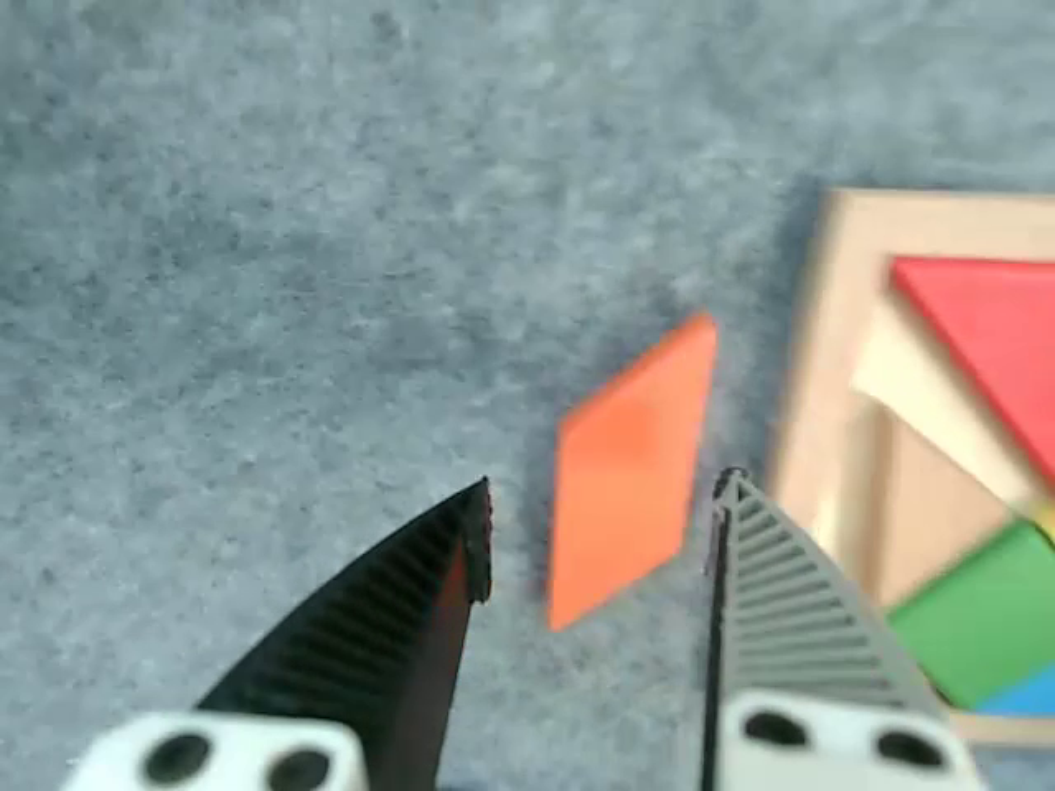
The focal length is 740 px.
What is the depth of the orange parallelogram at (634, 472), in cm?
14.3
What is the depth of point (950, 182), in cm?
12.5
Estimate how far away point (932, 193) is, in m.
0.120
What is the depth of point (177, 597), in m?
0.170
